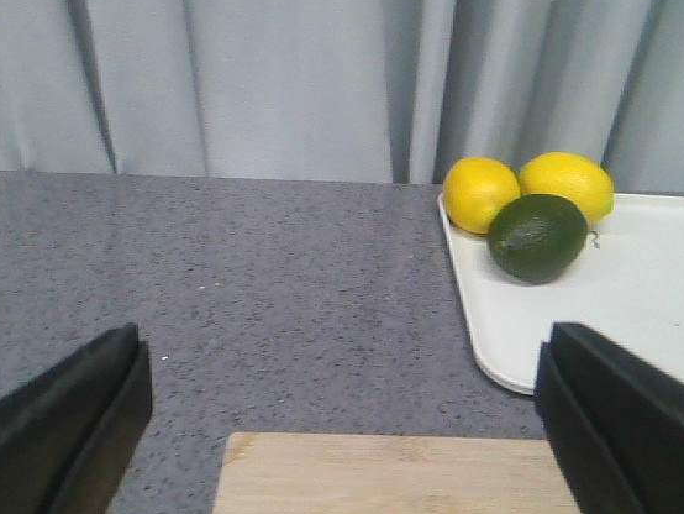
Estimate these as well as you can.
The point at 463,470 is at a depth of 32 centimeters.
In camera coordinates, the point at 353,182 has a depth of 62 centimeters.
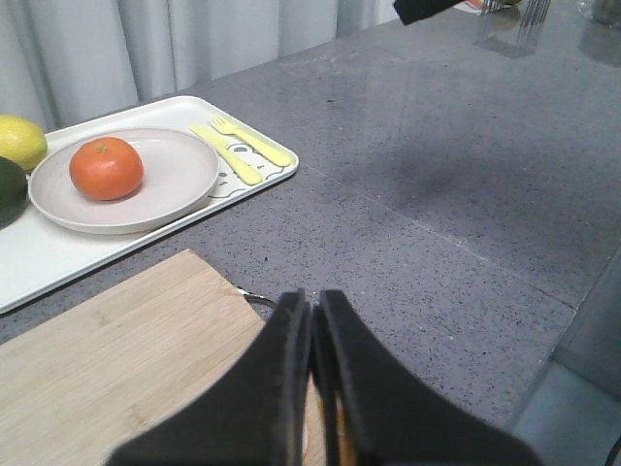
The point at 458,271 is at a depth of 46 centimeters.
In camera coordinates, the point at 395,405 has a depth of 7 centimeters.
